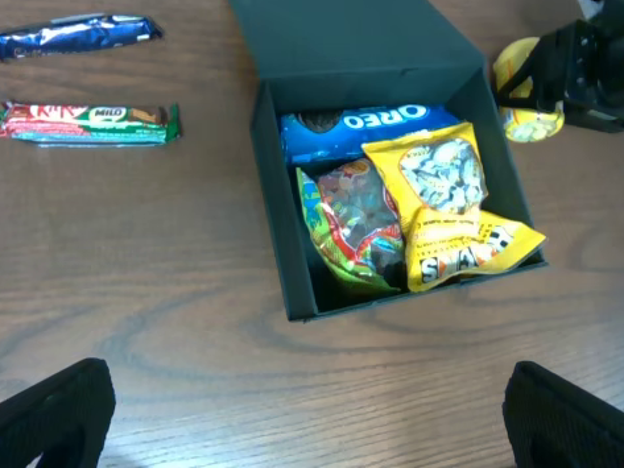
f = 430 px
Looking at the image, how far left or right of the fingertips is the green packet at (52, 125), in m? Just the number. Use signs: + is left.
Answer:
+0.197
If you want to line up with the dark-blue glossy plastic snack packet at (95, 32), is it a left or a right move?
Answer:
left
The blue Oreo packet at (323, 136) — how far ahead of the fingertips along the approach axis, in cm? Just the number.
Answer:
28.5
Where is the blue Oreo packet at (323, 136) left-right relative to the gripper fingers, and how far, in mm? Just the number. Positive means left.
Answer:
-15
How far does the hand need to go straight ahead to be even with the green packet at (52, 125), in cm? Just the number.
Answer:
26.1
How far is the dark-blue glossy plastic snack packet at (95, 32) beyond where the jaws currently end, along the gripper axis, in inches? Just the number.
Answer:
12.7
